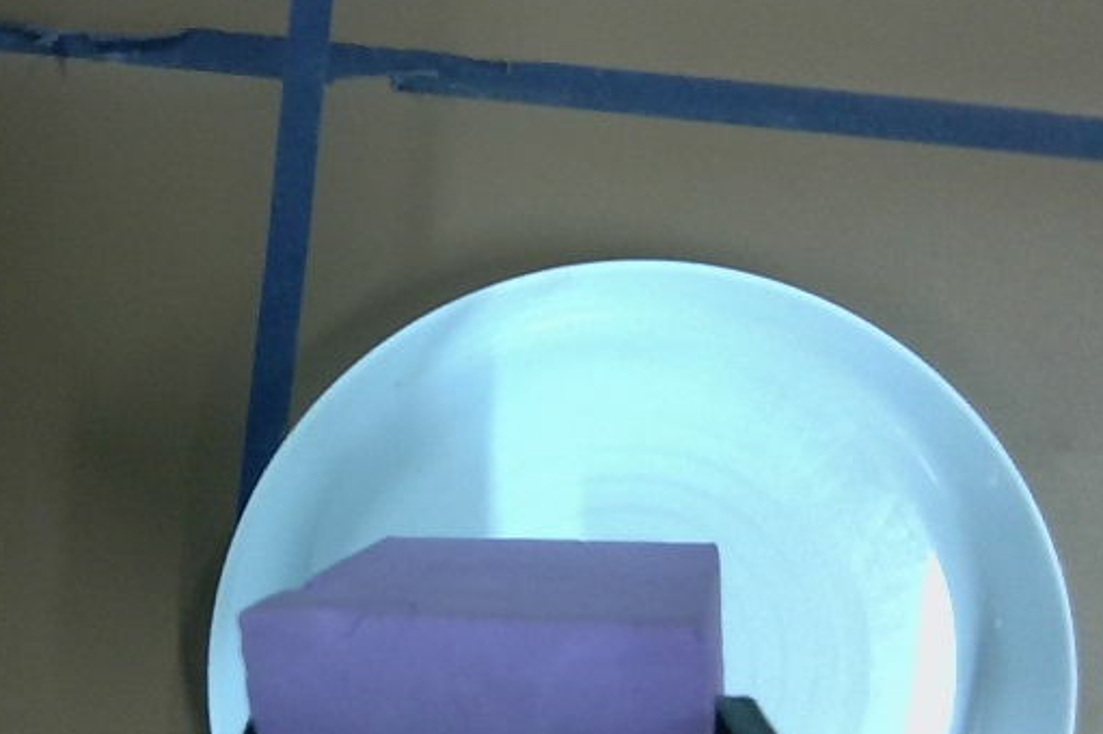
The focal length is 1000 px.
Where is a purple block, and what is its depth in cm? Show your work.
Position in the image: (486, 711)
Edge pixels: (253, 721), (713, 721)
Apparent span = 713 - 253 = 460 px
Physical span ~ 6.2 cm
Depth = focal length * physical span / apparent span = 1000 * 6.2 / 460 = 13.5 cm
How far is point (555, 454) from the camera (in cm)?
23.8
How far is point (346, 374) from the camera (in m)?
0.23
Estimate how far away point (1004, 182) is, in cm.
23.3
